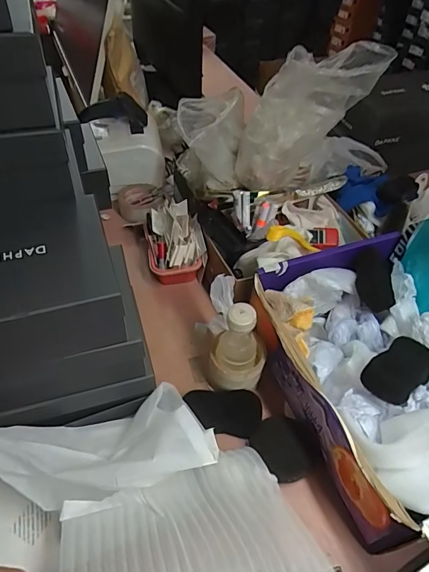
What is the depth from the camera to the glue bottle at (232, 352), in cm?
62.1
